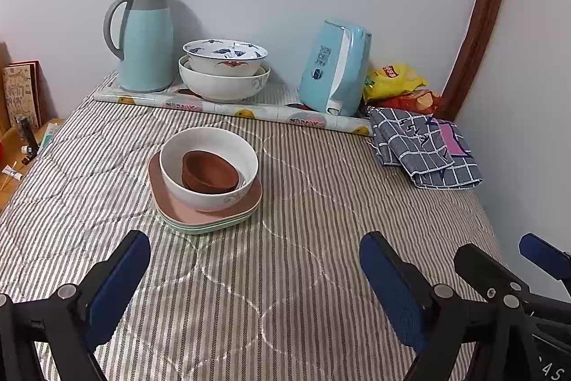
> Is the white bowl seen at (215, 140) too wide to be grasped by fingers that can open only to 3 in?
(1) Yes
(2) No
1
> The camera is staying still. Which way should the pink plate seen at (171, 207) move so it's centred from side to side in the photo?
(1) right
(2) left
1
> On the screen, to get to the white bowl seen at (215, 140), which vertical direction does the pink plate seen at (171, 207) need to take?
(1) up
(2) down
1
